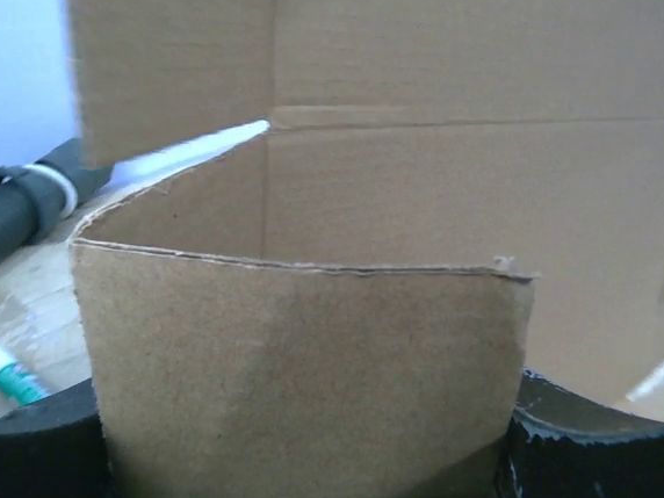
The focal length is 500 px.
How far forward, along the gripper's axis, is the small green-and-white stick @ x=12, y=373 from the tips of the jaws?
6.1 centimetres or so.
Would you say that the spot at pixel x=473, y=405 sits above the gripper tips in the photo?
No.
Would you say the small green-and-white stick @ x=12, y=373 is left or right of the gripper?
It's left for the small green-and-white stick @ x=12, y=373.
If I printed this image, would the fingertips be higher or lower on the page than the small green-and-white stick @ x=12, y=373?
In the image, the fingertips appear higher than the small green-and-white stick @ x=12, y=373.
